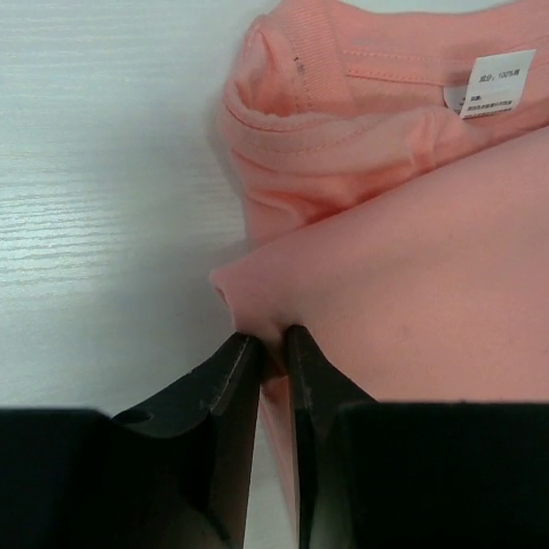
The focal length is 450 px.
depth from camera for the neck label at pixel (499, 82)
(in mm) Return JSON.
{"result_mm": 163}

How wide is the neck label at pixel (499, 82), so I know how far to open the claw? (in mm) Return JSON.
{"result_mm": 29}

